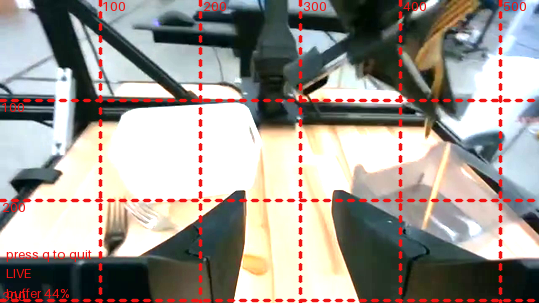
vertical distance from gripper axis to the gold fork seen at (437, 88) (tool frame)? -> up 2.9cm
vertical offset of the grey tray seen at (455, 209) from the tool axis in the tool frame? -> down 17.0cm
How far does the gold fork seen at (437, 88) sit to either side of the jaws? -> right 12.1cm
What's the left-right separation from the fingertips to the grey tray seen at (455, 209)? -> right 27.6cm
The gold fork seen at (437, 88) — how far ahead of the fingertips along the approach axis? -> about 11.8cm
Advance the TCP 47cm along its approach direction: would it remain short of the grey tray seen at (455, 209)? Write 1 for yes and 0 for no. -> 0
